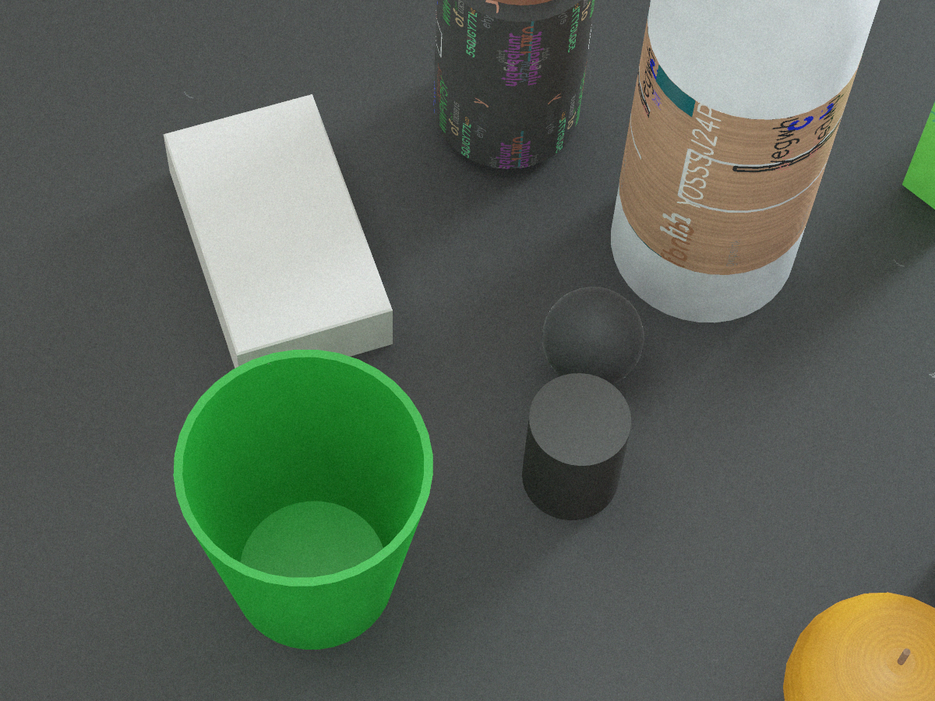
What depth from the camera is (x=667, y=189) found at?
81.6cm

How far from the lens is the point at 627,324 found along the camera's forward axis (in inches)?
33.37

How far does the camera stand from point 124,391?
2.848ft

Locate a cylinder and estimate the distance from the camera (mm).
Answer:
(575, 445), 806 mm

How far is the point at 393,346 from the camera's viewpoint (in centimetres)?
88.0

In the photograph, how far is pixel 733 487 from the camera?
85.7 centimetres

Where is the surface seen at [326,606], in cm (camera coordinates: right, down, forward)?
(-4.9, 8.8, 75.8)

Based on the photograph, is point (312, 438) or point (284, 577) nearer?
point (284, 577)

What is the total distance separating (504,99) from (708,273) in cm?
10.5

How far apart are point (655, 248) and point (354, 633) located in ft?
0.617

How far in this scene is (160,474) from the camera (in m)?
0.852

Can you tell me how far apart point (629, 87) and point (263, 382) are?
0.251m

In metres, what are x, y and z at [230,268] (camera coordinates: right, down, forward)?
(-0.092, -0.032, 0.860)

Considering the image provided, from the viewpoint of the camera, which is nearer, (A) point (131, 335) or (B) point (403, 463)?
(B) point (403, 463)

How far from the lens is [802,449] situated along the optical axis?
865 mm

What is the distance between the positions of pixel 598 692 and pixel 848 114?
280 millimetres

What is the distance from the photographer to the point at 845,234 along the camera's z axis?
910mm

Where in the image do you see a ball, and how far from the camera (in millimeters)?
[593,334], 842 millimeters

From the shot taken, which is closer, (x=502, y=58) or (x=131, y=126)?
(x=502, y=58)
